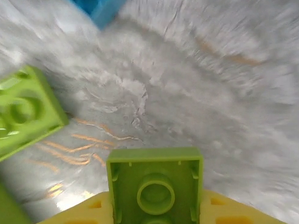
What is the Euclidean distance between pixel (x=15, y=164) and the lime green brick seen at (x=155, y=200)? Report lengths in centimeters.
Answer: I'd say 8.6 centimeters.
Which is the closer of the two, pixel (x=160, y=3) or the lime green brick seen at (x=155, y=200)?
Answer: The lime green brick seen at (x=155, y=200), I think.
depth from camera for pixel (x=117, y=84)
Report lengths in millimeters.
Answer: Estimated at 119 millimeters.
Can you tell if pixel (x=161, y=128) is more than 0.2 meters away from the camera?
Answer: no
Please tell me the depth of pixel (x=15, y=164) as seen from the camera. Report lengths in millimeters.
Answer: The camera is 123 millimeters from pixel (x=15, y=164).
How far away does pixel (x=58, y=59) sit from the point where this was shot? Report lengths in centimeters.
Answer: It's about 11.9 centimeters away.
